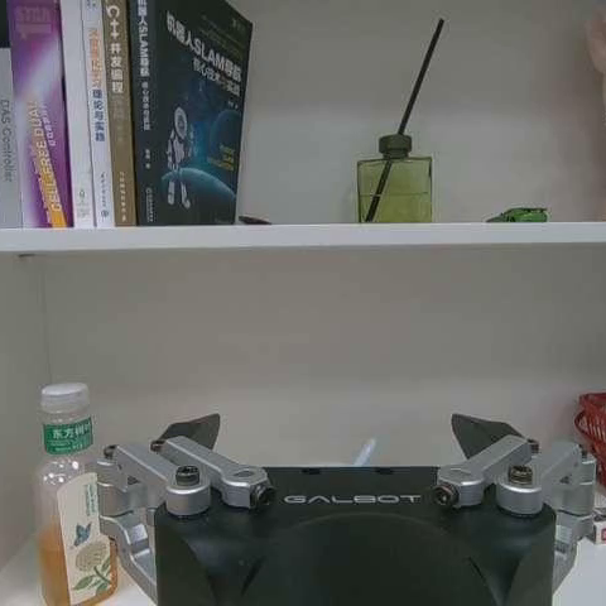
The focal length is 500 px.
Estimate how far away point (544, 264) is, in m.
0.691
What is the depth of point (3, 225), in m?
0.467
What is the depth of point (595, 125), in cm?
67.8
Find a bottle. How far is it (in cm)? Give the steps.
Pixel: (405, 201)
Opposite edges: (357, 179), (430, 178)
Size in pixels = √((430 − 357)² + (179 − 178)²) = 73 px
Actual size ≈ 8.7 cm
Depth = focal length × actual size ÷ size in pixels = 500 × 8.7 ÷ 73 = 59.6 cm
